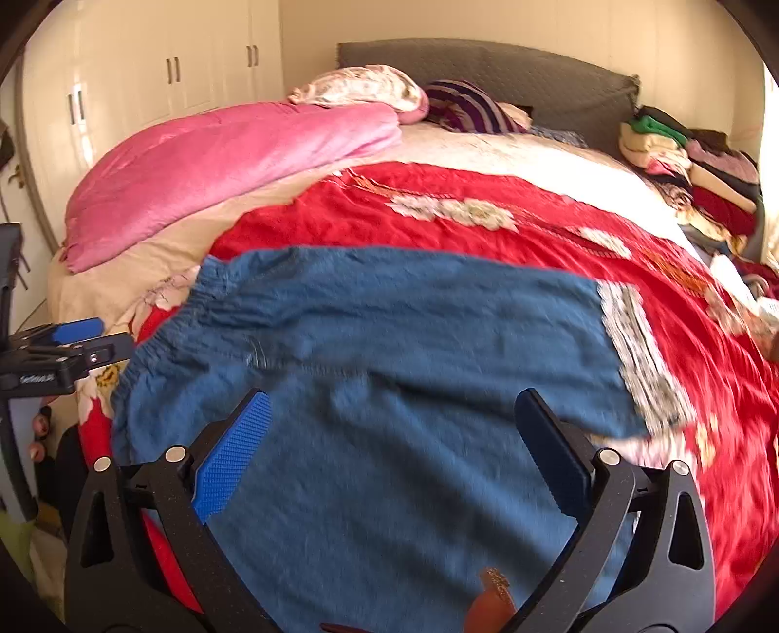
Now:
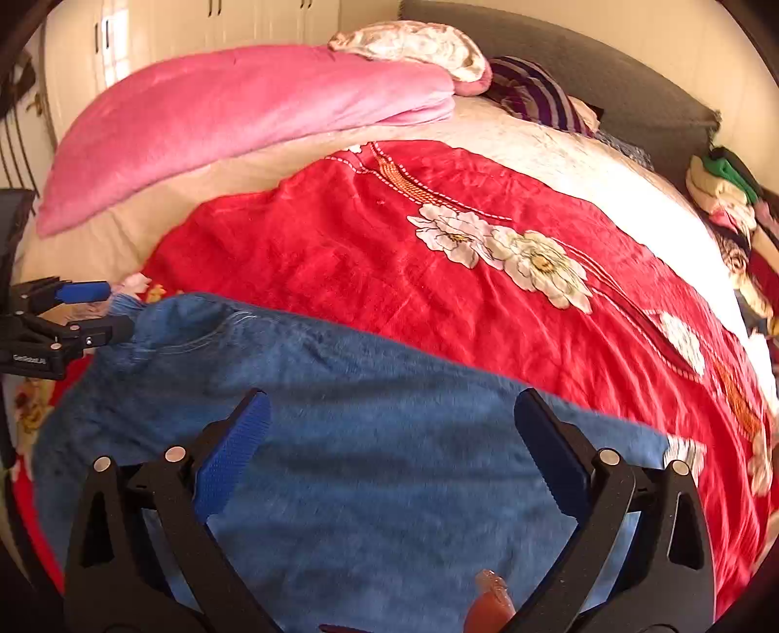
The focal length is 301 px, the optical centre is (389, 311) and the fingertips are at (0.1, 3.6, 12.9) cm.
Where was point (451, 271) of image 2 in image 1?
[418, 222]
